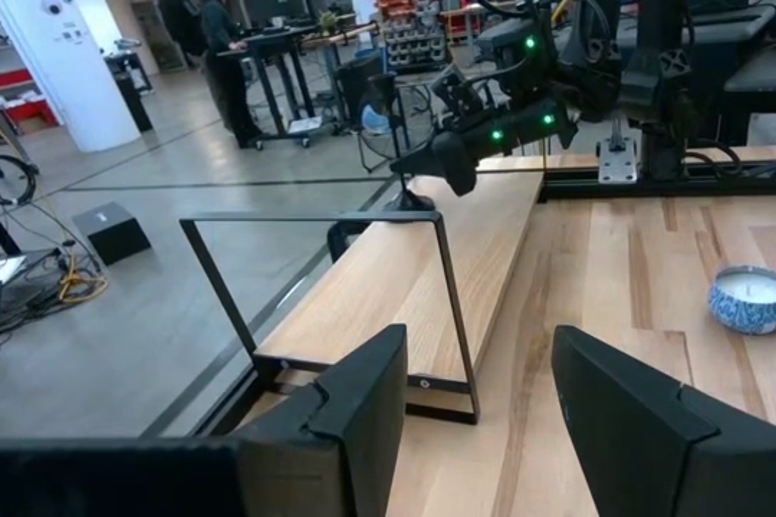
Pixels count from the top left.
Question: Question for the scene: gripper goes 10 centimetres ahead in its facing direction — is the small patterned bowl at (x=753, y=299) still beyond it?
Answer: yes

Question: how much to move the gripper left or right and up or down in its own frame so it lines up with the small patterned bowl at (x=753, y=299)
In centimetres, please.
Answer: 25.3 centimetres to the right / 10.6 centimetres down

